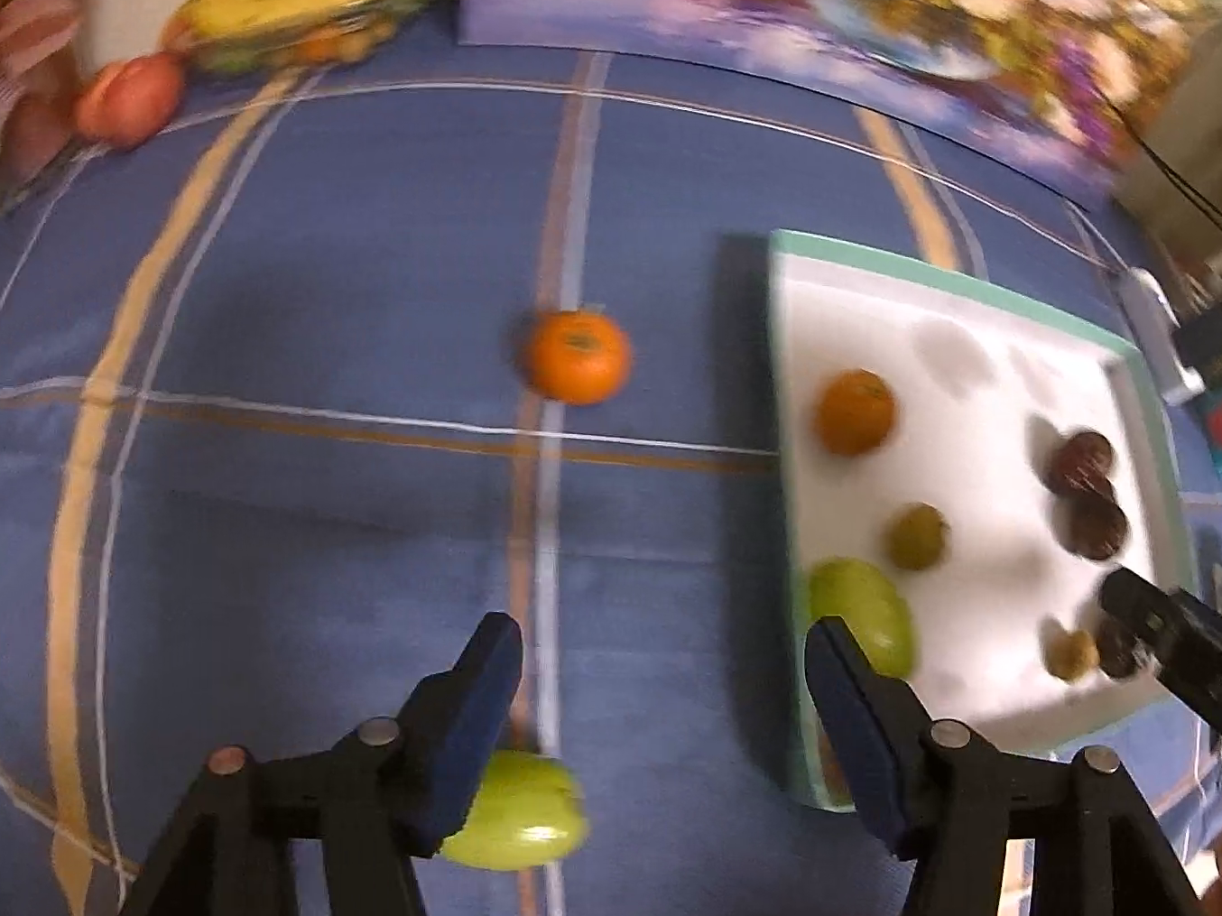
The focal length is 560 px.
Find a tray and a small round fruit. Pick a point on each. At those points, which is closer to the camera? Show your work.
Tray: pixel (992, 372), depth ≈ 25.9 cm
Small round fruit: pixel (856, 412), depth ≈ 19.8 cm
Depths: 19.8 < 25.9
Answer: small round fruit
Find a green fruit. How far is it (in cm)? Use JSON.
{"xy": [525, 819], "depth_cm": 12.8}
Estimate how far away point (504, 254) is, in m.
0.223
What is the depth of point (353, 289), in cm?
20.5
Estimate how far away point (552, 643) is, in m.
0.178
